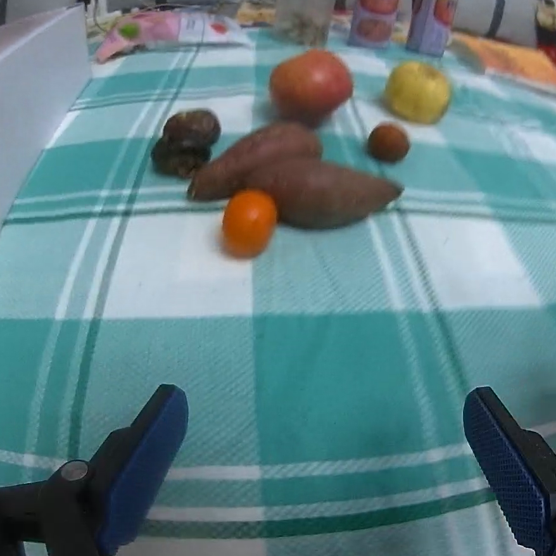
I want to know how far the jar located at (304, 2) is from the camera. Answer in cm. Close to 43.8 cm.
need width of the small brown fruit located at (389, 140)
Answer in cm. roughly 3.1 cm
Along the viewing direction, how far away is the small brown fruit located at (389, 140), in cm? That's 27.0 cm.
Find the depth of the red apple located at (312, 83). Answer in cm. Roughly 26.4 cm from the viewpoint.
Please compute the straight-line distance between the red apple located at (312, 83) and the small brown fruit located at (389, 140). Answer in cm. 7.2 cm or so.
